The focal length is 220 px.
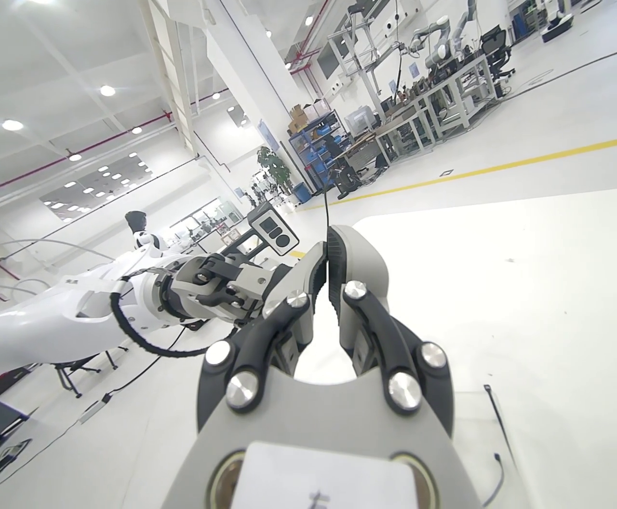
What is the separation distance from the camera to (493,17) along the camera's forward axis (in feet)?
13.448

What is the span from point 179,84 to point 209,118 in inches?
46.09

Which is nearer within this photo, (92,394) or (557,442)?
(557,442)

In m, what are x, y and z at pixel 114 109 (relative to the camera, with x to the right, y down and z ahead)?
(-5.135, -3.122, 5.204)

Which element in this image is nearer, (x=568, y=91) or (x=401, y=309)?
(x=401, y=309)

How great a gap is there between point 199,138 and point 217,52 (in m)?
2.819

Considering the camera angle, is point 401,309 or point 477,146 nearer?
point 401,309

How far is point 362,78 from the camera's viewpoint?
3943 millimetres

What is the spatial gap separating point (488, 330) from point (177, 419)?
2161 millimetres

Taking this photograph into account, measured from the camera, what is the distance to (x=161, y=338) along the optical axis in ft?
10.391

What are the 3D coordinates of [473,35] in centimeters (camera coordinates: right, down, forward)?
(259.7, -360.4, 382.0)

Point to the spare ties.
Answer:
(496, 414)

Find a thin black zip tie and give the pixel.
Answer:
(326, 207)

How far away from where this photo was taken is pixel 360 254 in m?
0.106

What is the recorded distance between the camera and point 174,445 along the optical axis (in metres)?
1.351

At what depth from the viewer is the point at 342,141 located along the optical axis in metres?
4.494

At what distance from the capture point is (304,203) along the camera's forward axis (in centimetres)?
539.5

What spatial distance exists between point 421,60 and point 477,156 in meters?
2.919

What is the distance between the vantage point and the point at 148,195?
589.6 centimetres
